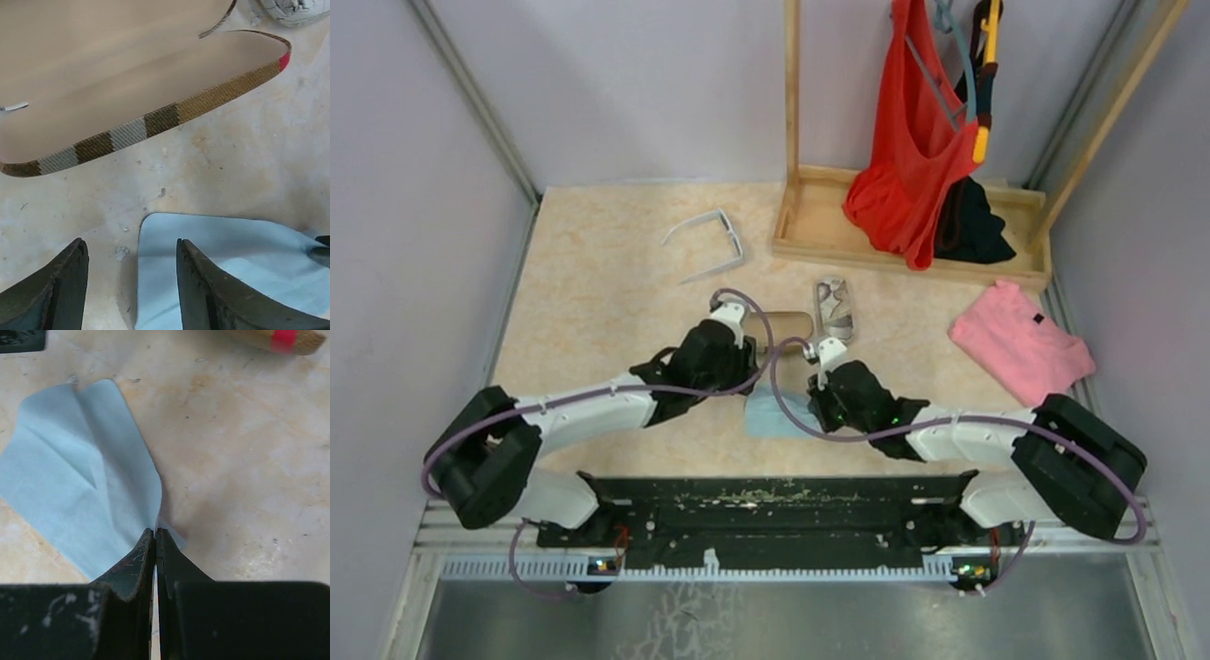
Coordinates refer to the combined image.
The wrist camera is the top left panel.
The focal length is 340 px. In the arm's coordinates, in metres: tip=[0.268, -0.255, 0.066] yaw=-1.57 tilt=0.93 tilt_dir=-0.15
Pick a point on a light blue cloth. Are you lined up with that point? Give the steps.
Light blue cloth: at (239, 243)
Where the gripper would land if it went straight down: (115, 241)
Offset right in the image ≈ 0.079 m
Offset up in the image ≈ -0.001 m
Image right, in the arm's axes = (cos(yaw), sin(yaw)) = (cos(-1.57), sin(-1.57)) = (0.001, -1.000)
Image up, in the arm's axes = (-sin(yaw), cos(yaw)) = (1.000, 0.001)
Move = offset right × image right + offset up × image up = 0.079 × (0.001, -1.000) + (-0.001) × (1.000, 0.001) = (-0.001, -0.079) m
Target = tip + move = (0.268, -0.255) + (-0.001, -0.079) = (0.267, -0.334) m
Length of the move = √((-0.001)² + (-0.079)²) = 0.079 m
Lined up (within 0.02 m)? 0.079 ≥ 0.02, so no
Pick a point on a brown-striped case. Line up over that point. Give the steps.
Brown-striped case: at (108, 73)
Where the gripper would land if it went straight down: (115, 241)
Offset right in the image ≈ -0.006 m
Offset up in the image ≈ 0.098 m
Image right, in the arm's axes = (cos(yaw), sin(yaw)) = (cos(-1.57), sin(-1.57)) = (0.001, -1.000)
Image up, in the arm's axes = (-sin(yaw), cos(yaw)) = (1.000, 0.001)
Move = offset right × image right + offset up × image up = -0.006 × (0.001, -1.000) + 0.098 × (1.000, 0.001) = (0.098, 0.006) m
Target = tip + move = (0.268, -0.255) + (0.098, 0.006) = (0.366, -0.249) m
Length of the move = √(0.098² + 0.006²) = 0.098 m
Lined up already (within 0.02 m)? 0.098 ≥ 0.02, so no
